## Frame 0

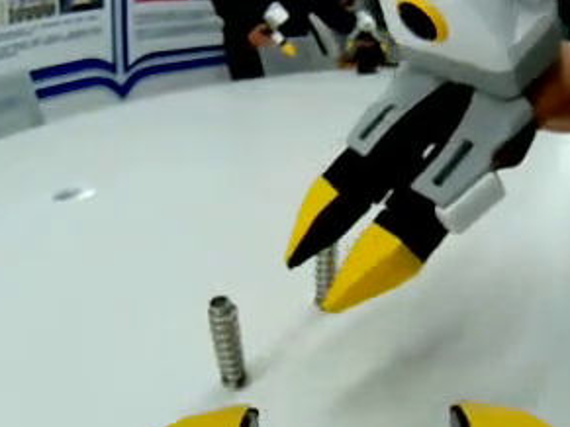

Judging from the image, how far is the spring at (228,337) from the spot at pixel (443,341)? 13.9 centimeters.
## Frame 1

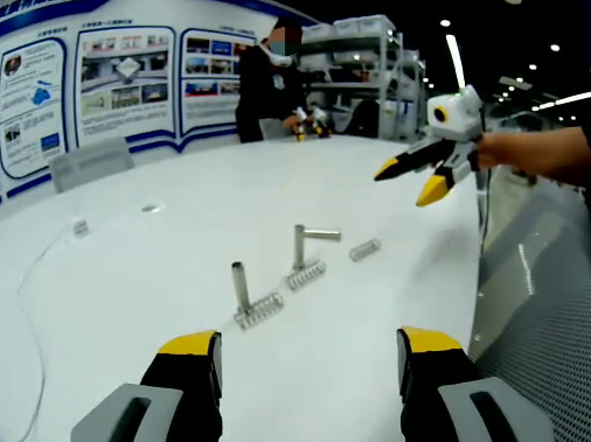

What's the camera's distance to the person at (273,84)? 142.6 centimeters.
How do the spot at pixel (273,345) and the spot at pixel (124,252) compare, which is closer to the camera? The spot at pixel (273,345).
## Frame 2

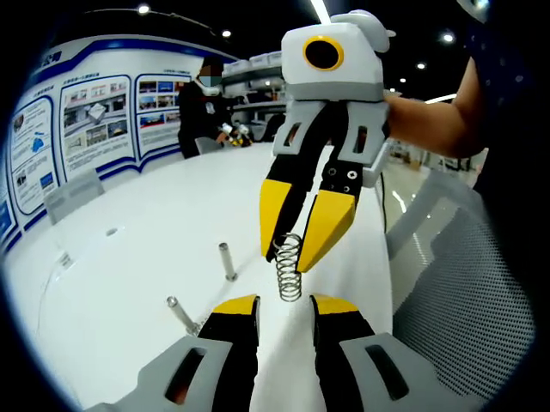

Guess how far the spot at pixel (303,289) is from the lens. 21.9 centimeters.
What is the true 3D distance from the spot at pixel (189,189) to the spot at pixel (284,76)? 55.0 centimeters.
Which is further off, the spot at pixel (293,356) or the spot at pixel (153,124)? The spot at pixel (153,124).
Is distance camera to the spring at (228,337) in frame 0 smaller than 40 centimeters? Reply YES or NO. YES.
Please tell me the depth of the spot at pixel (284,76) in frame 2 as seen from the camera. 11.5 centimeters.
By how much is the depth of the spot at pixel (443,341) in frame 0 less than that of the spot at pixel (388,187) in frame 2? 244.1 centimeters.
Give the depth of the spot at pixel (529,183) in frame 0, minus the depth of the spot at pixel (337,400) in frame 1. 34.6 centimeters.
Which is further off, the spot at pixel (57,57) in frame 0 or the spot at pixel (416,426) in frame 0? The spot at pixel (57,57) in frame 0.
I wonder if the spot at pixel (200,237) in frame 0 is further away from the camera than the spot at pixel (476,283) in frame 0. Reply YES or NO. YES.
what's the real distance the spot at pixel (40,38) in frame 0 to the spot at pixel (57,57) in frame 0 15.6 centimeters.
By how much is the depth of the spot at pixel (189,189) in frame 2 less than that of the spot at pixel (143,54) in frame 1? 90.8 centimeters.
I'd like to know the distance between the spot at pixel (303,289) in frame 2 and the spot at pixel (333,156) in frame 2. 17.7 centimeters.
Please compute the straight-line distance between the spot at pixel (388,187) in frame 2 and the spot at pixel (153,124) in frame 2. 366.3 centimeters.
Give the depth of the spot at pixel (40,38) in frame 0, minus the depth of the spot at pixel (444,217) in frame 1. 129.4 centimeters.
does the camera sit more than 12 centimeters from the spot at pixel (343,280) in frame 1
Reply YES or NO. YES.
